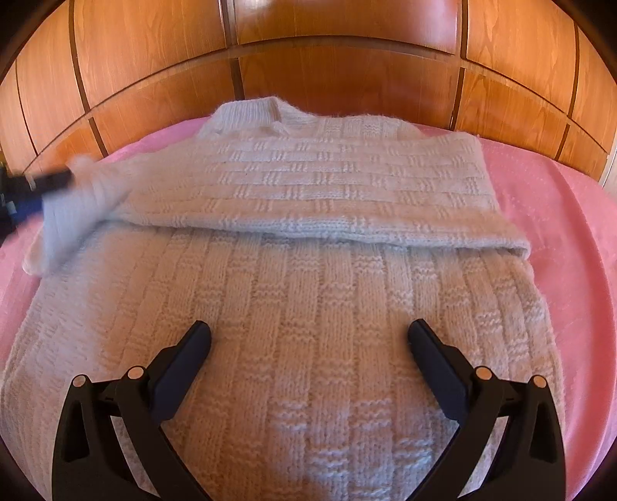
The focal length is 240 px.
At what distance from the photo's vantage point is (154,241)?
0.519 ft

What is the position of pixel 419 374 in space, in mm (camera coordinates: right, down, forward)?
(54, 55, 98)

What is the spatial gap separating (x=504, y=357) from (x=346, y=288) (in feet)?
0.332

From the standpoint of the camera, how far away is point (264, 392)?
0.322 feet

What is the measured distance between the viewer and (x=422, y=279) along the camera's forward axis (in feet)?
0.418

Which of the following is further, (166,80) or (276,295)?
(166,80)

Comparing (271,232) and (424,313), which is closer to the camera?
(424,313)

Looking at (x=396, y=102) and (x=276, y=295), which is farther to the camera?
(x=396, y=102)

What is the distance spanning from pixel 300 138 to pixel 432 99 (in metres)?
0.310

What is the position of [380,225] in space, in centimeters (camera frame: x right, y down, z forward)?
(4.3, -2.1, 13.6)

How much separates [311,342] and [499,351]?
104 mm

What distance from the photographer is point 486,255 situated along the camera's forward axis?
130 millimetres

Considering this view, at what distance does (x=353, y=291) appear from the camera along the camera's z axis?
12.7 cm

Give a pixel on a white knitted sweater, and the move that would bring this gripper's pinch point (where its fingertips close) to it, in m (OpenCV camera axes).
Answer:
[309,278], offset (-0.001, -0.027, 0.004)

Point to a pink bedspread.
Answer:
(559, 200)

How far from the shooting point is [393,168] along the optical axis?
171mm

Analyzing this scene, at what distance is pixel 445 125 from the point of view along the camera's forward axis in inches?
13.85

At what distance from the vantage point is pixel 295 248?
0.478 ft

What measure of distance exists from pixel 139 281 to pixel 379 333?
0.156 metres
